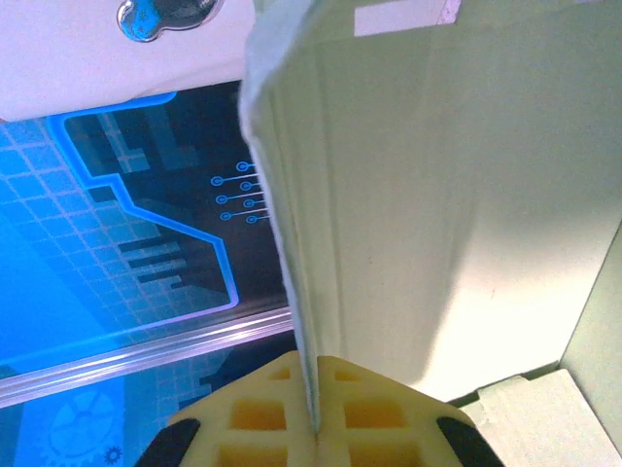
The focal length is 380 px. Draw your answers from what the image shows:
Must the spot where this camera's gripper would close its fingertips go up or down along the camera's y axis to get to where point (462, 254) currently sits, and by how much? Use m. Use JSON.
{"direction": "up", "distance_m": 0.026}

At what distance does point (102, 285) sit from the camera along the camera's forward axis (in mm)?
640

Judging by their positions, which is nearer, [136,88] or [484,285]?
[136,88]

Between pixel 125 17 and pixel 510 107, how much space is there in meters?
0.149

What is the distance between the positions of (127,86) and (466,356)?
9.03 inches

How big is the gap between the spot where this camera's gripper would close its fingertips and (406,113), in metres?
0.102

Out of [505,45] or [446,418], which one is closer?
[446,418]

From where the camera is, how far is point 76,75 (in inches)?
5.89

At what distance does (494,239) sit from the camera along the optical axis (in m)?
0.185

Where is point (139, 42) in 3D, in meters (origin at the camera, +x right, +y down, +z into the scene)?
(-0.067, -0.075, 0.145)

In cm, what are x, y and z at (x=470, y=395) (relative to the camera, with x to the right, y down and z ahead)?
(10.2, 10.2, 24.3)

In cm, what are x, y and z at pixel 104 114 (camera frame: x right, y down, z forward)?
(-23.6, -14.0, 42.8)

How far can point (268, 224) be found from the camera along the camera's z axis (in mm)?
638

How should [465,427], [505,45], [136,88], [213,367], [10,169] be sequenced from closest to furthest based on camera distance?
[465,427] → [505,45] → [136,88] → [10,169] → [213,367]

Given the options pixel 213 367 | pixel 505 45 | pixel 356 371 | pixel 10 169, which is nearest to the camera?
pixel 356 371

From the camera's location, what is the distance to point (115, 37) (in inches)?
5.54

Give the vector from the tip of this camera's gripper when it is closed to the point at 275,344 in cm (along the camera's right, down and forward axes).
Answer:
(-8.3, 20.1, 74.4)

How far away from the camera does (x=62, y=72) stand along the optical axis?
147 mm

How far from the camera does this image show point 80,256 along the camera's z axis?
0.579 m

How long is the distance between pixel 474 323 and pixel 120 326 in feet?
2.342

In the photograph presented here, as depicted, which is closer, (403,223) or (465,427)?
(465,427)

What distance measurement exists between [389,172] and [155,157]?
0.414m

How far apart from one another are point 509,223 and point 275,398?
0.153 m

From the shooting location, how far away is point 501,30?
13.4cm

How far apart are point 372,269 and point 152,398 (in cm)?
74.9

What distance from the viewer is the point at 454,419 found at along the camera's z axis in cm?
6.2

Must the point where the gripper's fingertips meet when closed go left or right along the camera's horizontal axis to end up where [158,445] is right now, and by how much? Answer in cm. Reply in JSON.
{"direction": "left", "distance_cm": 2.5}
